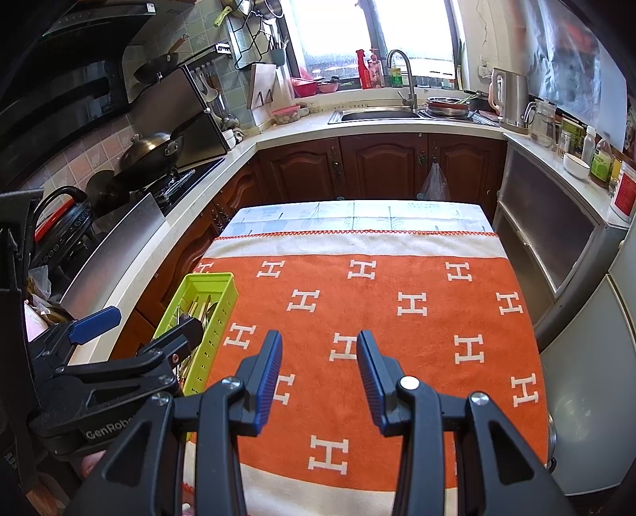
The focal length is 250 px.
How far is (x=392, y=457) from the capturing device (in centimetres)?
20.9

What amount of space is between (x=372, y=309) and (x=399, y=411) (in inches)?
11.66

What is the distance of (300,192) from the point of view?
1.054 meters

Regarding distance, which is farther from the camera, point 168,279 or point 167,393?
point 168,279

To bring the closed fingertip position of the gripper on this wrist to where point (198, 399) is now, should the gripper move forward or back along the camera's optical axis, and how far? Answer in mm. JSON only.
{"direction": "back", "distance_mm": 57}

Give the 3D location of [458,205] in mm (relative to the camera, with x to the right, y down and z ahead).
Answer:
(347, -171, 515)

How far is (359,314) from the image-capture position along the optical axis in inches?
14.11

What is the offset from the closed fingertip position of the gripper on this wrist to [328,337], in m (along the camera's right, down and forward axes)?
(0.013, 0.055, 0.211)

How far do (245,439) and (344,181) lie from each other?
3.212ft

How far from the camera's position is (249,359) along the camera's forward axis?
3.83 inches

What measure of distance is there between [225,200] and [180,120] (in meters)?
0.447

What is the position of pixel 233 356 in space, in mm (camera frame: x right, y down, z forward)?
(-131, 127, 344)

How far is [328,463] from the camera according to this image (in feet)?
0.714

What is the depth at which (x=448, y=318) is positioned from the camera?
31.9cm

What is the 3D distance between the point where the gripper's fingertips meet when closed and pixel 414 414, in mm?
73

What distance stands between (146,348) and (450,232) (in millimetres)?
510

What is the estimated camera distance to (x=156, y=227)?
49.9 cm

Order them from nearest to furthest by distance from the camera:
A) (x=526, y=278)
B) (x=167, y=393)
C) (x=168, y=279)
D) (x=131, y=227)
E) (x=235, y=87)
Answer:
(x=167, y=393) < (x=131, y=227) < (x=168, y=279) < (x=526, y=278) < (x=235, y=87)

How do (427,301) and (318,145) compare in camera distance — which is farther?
(318,145)

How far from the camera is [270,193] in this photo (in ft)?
3.535

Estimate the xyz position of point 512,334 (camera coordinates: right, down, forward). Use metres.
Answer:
(0.289, 0.090, 0.271)

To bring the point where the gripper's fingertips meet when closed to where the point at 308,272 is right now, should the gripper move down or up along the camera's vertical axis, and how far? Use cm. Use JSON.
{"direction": "up", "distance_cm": 3.9}

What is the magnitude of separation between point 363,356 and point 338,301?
27.9 cm

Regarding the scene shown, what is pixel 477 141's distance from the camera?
0.733 metres

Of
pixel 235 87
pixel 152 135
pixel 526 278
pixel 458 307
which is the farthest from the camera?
pixel 235 87

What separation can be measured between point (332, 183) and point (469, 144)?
62.9cm
